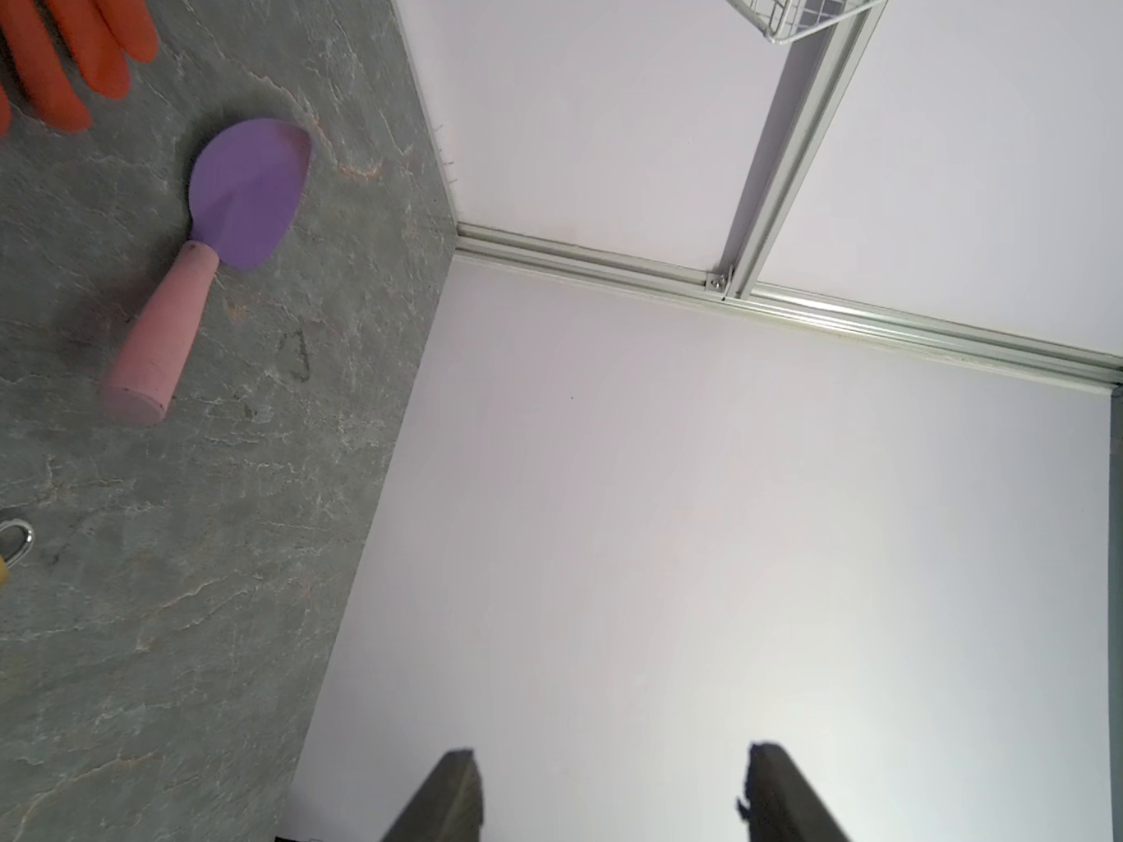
With columns numbered from the right edge, is the column shift that would bring the pink handle to the centre negative or positive?
Negative
Suppose a half-photo thumbnail must include the pink handle. Which half, left or right, should it show?
Left
